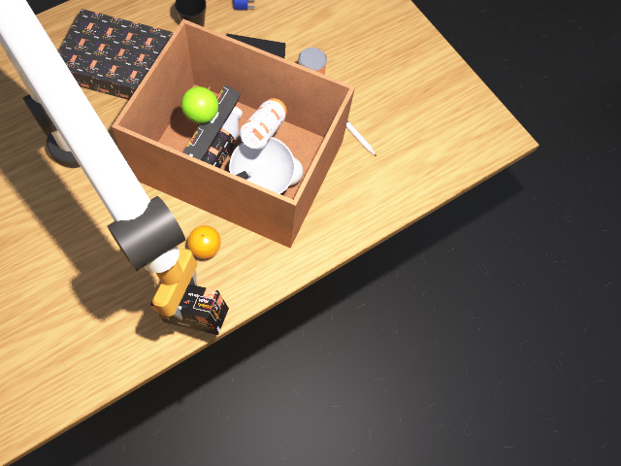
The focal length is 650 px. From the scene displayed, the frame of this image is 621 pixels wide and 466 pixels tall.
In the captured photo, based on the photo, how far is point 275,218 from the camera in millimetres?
1329

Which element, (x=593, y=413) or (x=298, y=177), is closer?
(x=298, y=177)

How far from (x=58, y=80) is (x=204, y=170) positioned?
0.328 meters

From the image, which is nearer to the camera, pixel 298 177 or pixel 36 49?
pixel 36 49

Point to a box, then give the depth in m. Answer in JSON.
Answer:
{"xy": [111, 52], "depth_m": 1.534}

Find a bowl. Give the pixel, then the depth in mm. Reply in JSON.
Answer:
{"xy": [266, 164], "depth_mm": 1442}

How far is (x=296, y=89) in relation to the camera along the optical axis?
1.426 metres

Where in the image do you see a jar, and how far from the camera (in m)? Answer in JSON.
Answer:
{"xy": [263, 123], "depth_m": 1.327}

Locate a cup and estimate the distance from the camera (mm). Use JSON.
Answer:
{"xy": [191, 9], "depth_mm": 1632}

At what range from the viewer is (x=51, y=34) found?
1613 millimetres

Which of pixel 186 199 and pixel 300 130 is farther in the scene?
pixel 300 130

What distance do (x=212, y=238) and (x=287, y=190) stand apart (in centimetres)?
22.3

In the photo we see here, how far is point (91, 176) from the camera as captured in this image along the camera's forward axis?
1052mm

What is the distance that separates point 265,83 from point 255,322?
0.832 meters

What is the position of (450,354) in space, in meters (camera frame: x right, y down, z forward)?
(0.429, 0.373, 2.019)

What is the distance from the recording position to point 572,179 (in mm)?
2294

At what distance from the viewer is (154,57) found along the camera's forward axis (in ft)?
5.043

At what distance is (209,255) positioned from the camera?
1374 mm

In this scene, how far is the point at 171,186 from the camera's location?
1.414 m

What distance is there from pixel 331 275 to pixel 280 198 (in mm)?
886

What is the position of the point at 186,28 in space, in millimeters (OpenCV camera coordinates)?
(-268, -442, 1396)
